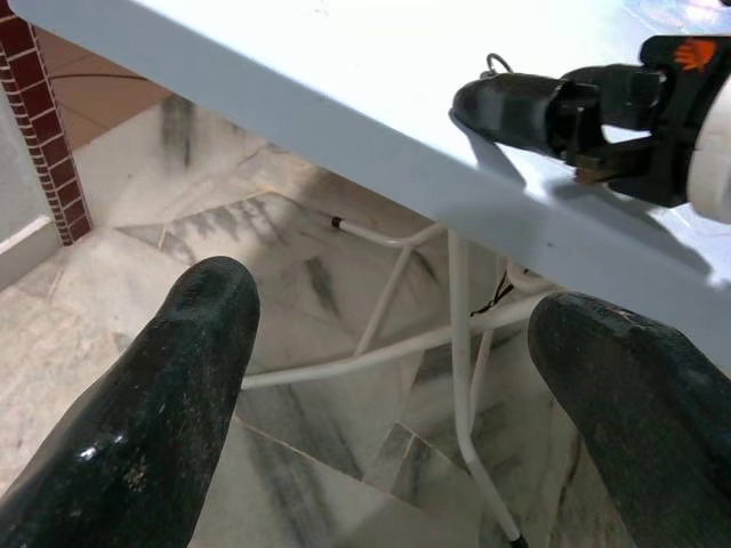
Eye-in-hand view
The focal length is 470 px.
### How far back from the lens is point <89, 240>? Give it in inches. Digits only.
35.6

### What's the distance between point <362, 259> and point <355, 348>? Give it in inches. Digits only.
8.9

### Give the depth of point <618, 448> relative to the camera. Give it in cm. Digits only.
7.3

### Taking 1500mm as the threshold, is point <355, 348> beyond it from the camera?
No.

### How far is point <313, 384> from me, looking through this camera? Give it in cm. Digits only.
85.8

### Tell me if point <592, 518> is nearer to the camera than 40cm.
No.

